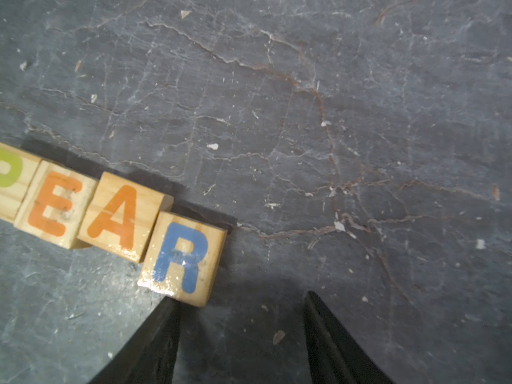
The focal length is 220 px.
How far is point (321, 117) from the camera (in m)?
0.112
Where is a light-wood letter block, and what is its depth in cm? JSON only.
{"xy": [125, 205], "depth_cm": 9.4}
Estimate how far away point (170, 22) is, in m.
0.123
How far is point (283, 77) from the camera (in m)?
0.116
